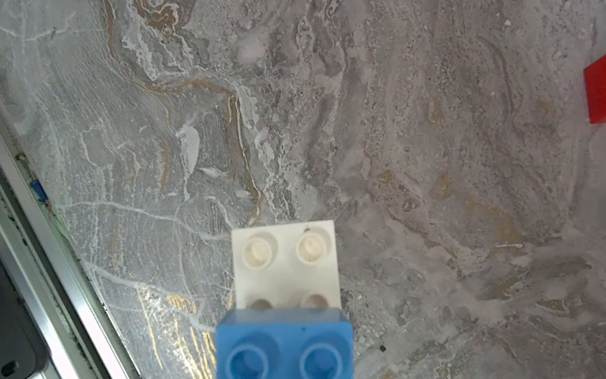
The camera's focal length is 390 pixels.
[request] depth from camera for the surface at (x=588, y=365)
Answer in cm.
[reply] ~22.1 cm
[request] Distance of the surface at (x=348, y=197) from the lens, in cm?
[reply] ~23.8 cm
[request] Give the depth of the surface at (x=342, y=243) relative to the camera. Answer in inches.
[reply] ~9.2 in
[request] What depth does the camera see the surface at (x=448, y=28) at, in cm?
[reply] ~25.7 cm
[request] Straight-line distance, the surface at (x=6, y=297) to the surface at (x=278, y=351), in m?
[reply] ~0.220 m
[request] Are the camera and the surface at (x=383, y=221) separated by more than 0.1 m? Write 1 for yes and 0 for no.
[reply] 1
